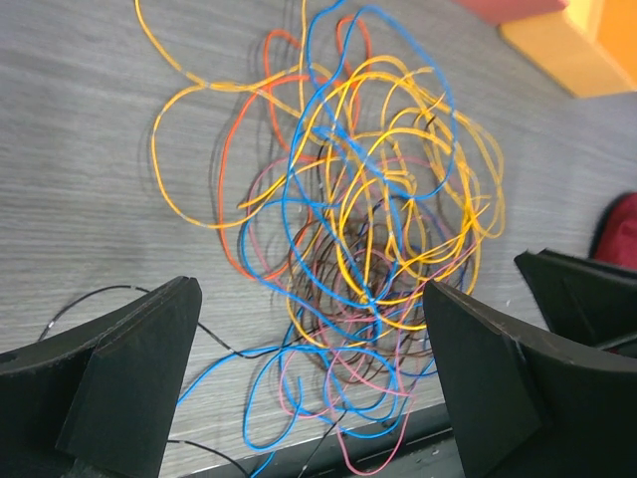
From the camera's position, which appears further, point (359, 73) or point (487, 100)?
point (487, 100)

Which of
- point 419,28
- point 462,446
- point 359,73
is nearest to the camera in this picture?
point 462,446

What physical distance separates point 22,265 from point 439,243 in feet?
0.980

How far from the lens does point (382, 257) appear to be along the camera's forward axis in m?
0.299

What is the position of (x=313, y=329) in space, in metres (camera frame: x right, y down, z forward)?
(-0.005, 0.064, 0.283)

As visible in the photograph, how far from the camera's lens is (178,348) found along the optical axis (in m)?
0.127

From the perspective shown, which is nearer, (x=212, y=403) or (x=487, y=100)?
(x=212, y=403)

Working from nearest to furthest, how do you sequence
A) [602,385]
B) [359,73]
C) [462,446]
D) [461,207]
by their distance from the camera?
1. [602,385]
2. [462,446]
3. [359,73]
4. [461,207]

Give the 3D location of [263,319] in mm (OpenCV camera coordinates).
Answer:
(-37, 52, 260)

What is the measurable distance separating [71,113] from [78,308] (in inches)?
3.84

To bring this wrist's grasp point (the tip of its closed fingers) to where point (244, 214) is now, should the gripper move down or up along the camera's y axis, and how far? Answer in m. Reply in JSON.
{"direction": "up", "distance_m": 0.035}

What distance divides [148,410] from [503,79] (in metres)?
0.402

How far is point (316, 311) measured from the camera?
0.261m

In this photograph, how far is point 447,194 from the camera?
348 millimetres

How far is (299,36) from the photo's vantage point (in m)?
0.250

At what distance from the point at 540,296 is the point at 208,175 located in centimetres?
24.5

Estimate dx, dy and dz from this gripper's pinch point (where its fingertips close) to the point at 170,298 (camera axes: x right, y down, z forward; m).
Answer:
(-0.042, -0.001, -0.030)

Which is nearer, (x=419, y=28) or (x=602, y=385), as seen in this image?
(x=602, y=385)

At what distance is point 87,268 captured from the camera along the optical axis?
0.200 m

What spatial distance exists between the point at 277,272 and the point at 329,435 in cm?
15.0

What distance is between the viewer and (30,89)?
179mm

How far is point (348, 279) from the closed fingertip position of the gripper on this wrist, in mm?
133

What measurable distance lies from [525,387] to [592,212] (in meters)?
0.544

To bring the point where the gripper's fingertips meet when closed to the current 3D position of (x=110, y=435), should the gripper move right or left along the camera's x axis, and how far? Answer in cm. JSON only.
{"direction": "left", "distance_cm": 4.3}

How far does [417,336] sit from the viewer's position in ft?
1.141

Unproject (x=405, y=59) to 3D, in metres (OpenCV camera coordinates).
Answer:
(0.067, -0.141, 0.302)

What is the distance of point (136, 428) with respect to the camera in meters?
0.097
